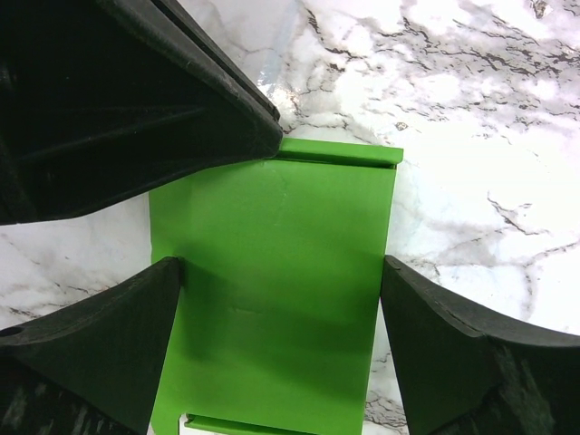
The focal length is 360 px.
How far is the spot at pixel 503,323 from where the picture was taken? Tell me briefly.
Roughly 78 mm from the viewpoint.
Which is further off, the spot at pixel 20,364 or the spot at pixel 225,297? Answer in a sentence.
The spot at pixel 225,297 is farther.
What's the camera depth reading for the spot at pixel 74,192? Tell me briefly.
Close to 99 mm.
how far away is the spot at pixel 74,192 from the spot at pixel 172,131
Answer in a sentence.
I get 32 mm.
How far away from the viewer does the spot at pixel 108,194 sit? Tell me briefly.
Estimated at 102 mm.
How far is the spot at pixel 147,344 from where the picture was taken? Answer in a sentence.
I'd estimate 116 mm.
